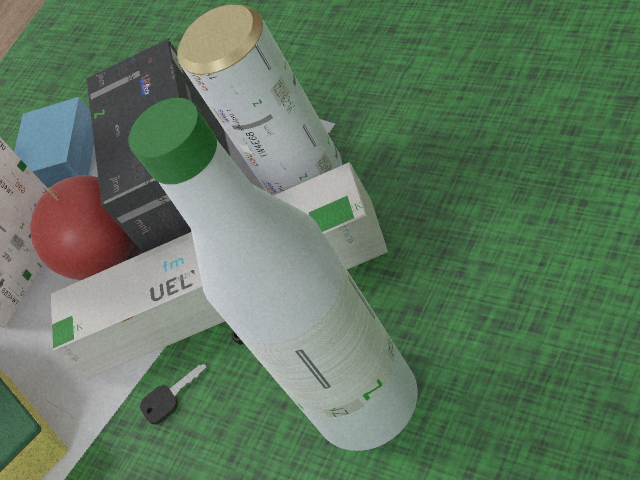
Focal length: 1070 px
the bottle breadth - 5.7 cm
measured distance the block located at (56, 141) to the bottle located at (279, 284) - 37.5 cm
width across the can - 5.1 cm
the key observed depth - 63.1 cm
length of the can - 11.9 cm
